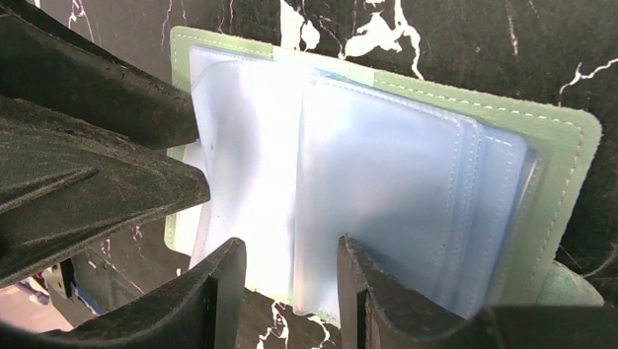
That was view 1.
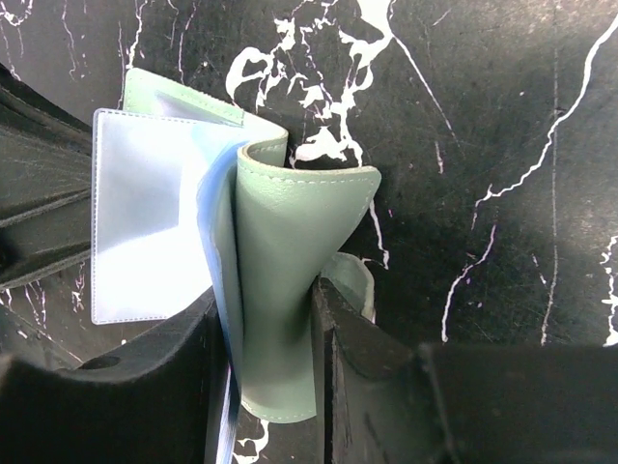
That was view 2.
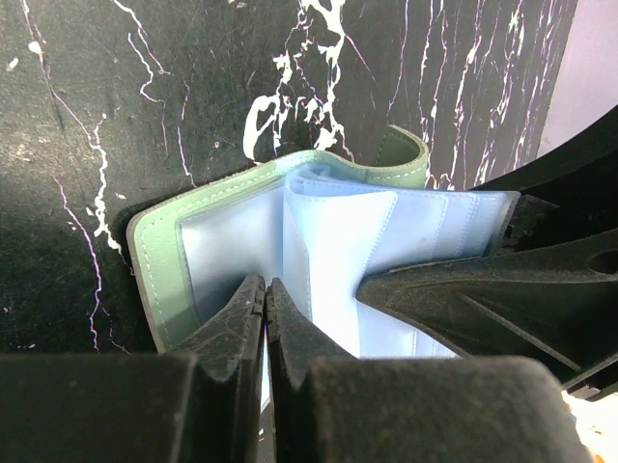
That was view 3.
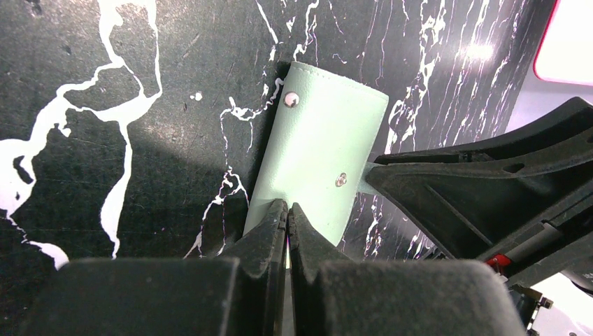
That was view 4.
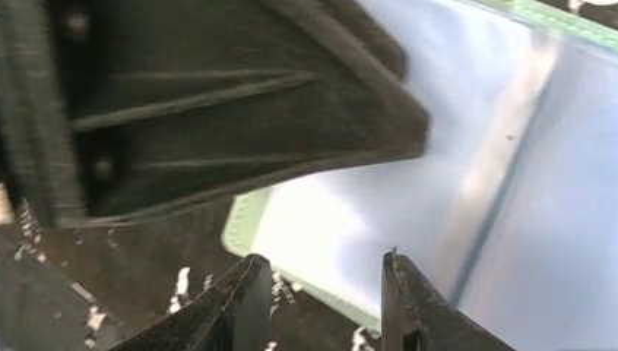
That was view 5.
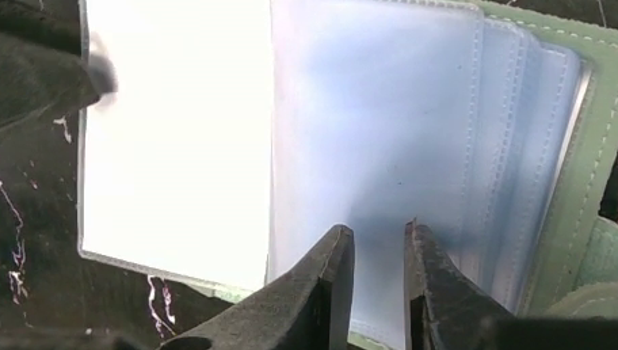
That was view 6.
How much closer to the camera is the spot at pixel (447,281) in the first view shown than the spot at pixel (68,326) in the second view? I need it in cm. 14.3
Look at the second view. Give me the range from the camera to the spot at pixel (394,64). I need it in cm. 12.5
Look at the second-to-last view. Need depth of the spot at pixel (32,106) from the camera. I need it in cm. 11.0
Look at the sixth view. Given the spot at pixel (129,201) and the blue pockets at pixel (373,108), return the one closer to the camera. blue pockets at pixel (373,108)
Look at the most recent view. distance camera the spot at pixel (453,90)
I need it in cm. 12.9
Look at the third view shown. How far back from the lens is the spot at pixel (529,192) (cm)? 17.3
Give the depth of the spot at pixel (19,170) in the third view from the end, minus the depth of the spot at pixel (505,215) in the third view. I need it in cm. -7.5
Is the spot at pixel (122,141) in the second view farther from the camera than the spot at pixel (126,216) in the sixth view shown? No
